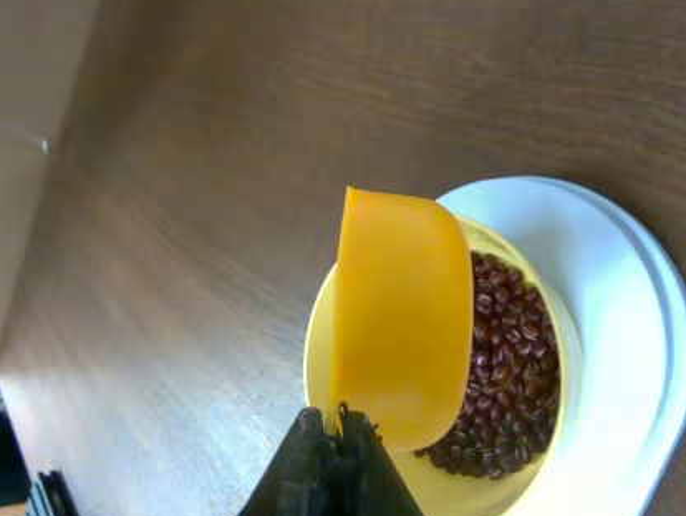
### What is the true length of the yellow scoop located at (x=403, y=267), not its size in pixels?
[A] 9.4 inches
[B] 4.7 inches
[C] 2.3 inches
[C] 2.3 inches

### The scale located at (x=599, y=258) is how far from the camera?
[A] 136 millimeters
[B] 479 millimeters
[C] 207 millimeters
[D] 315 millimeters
[C] 207 millimeters

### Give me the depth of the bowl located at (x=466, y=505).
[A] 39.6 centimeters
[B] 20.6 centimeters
[B] 20.6 centimeters

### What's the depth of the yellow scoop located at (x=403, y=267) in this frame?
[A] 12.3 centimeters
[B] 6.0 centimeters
[A] 12.3 centimeters

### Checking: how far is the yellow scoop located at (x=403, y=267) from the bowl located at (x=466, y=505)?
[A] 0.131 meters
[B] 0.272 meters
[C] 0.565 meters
[A] 0.131 meters

